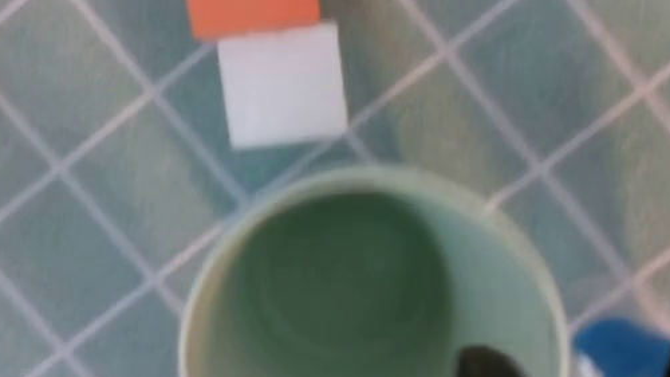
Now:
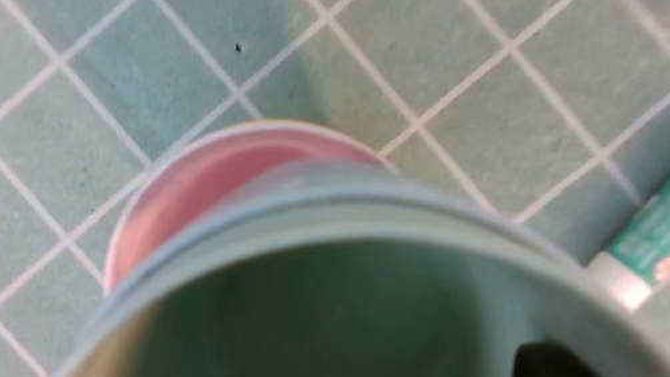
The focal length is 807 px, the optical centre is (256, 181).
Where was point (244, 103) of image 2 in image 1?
out of view
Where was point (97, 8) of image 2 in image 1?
[14, 372]
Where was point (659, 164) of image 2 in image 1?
out of view
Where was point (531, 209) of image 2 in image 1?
out of view
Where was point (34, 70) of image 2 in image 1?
out of view
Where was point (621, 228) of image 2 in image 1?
out of view
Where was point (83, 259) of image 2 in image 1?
out of view
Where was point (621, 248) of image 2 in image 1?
out of view
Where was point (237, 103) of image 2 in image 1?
out of view
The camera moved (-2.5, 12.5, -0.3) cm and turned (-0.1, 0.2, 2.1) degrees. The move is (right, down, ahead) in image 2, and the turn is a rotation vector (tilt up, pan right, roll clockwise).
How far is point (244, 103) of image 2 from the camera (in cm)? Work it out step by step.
In image 1: out of view, so can't triangulate
Depth by eye: about 27.9 cm
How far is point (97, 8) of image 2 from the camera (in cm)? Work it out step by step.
In image 1: (14, 372)
Lens distortion: small
Corrected for the turn = (14, 372) rotated by (0.1, -0.2, -2.1) degrees = (18, 380)
Parallax in y = 380 - 8 = 372 px
Pixels from centre = 380 - 181 = 199 px
Depth = (focal length * move down - pixels from centre * move ahead) / parallax = (807 * 12.5 - 199 * (-0.3)) / 372 = (10087.5 - (-59.7)) / 372 = 10147.2 / 372 = 27.3 cm
